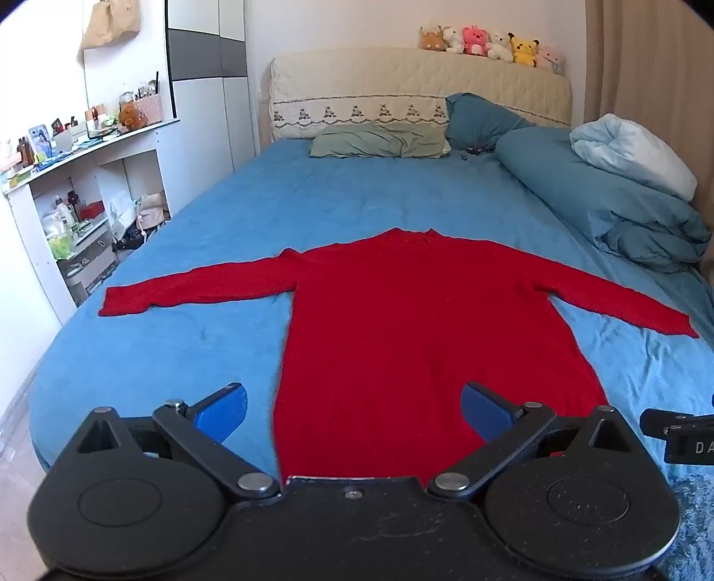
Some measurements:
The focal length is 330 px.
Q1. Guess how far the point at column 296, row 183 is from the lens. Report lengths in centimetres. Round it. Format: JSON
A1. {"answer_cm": 110}

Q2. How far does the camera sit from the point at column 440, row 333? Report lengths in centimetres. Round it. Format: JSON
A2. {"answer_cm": 48}

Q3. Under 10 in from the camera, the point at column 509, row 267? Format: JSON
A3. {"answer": false}

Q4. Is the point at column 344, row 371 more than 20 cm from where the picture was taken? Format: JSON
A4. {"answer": true}

